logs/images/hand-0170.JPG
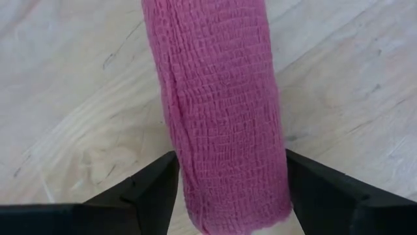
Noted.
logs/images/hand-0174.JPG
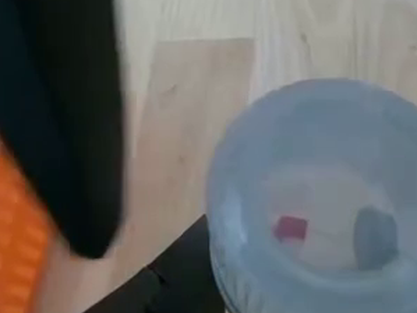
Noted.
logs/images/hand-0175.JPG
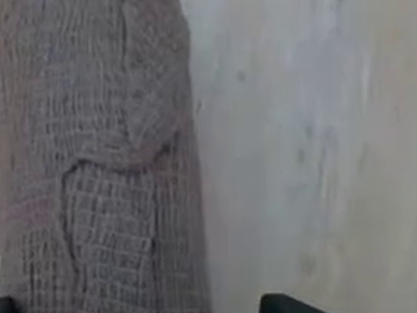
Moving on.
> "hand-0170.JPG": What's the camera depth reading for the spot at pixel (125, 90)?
~0.110 m
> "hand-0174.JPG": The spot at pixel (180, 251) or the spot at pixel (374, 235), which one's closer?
the spot at pixel (374, 235)
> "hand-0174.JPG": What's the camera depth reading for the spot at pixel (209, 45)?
~0.217 m
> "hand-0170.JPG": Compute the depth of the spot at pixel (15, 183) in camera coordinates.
~0.127 m
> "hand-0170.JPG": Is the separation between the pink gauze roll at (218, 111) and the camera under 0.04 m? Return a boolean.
false
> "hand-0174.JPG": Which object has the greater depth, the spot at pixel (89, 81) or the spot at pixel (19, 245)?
the spot at pixel (19, 245)
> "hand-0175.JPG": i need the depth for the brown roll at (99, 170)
~0.104 m
